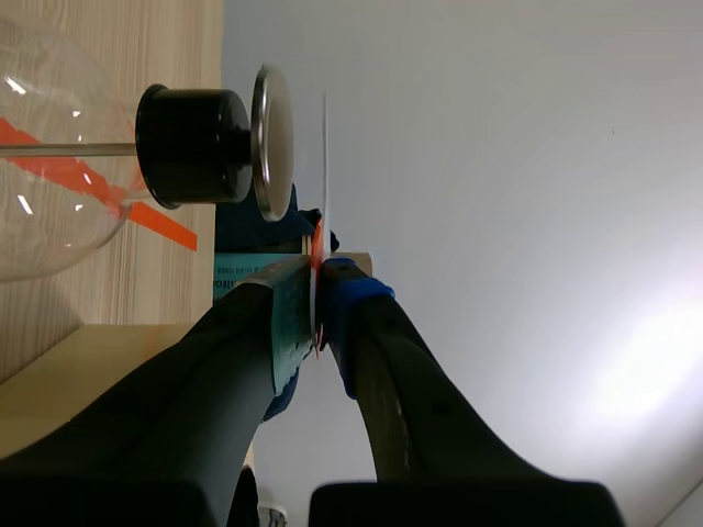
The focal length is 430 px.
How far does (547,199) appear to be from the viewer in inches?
43.14

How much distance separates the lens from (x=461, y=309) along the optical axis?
131.0cm

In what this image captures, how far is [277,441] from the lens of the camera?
1.720 metres

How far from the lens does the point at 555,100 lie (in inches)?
37.83

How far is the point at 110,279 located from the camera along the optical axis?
0.328 meters

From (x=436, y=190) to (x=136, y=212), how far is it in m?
0.818

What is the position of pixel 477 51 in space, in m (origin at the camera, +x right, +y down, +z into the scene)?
(0.251, -0.444, 0.902)

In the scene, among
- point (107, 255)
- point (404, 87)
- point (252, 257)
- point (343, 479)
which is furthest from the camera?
point (343, 479)

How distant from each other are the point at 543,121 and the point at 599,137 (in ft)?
0.490

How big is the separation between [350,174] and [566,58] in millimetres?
534

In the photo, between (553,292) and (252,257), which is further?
(553,292)

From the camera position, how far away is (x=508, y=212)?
111.5 centimetres

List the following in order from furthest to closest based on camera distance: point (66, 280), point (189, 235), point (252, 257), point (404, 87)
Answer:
point (404, 87)
point (252, 257)
point (189, 235)
point (66, 280)

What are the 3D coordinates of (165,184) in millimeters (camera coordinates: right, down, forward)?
(-61, -24, 136)

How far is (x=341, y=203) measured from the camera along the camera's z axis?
43.09 inches

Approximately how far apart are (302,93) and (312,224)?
38.0 centimetres

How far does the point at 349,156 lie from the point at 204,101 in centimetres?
91.4

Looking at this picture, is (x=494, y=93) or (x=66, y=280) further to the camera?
(x=494, y=93)

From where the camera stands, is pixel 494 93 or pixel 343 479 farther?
pixel 343 479

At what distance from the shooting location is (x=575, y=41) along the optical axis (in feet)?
2.941

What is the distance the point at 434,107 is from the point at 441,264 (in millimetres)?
435

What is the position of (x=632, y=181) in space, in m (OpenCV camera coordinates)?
(0.689, -0.199, 1.071)

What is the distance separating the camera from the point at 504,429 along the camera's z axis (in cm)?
170.4
